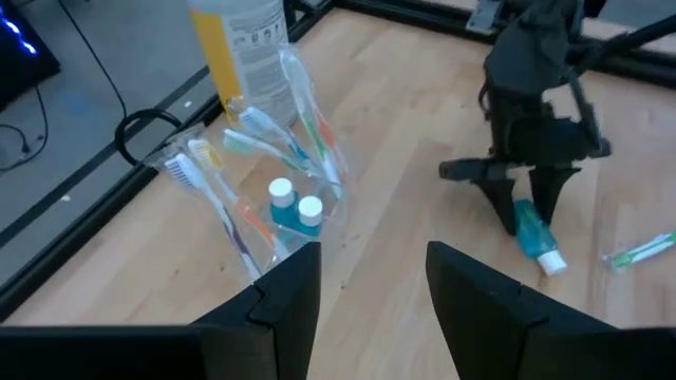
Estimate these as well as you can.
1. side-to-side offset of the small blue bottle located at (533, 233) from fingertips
20.7 cm to the right
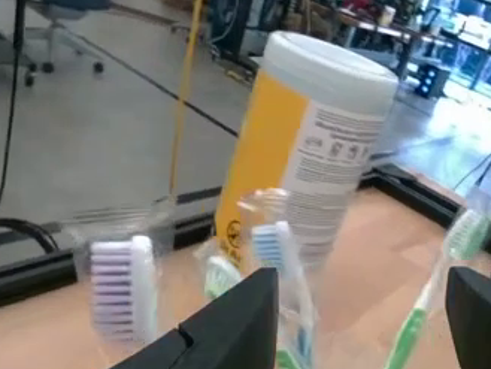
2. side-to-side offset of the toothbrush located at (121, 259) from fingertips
6.3 cm to the left
